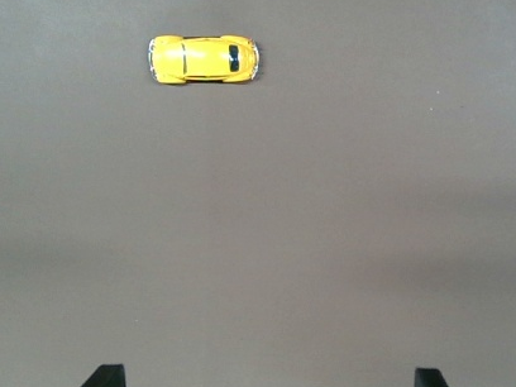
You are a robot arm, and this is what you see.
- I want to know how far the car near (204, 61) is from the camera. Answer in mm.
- 485 mm from the camera.
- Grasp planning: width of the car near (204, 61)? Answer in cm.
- My estimate is 4.3 cm.
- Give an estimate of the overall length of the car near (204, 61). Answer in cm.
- My estimate is 11.3 cm.
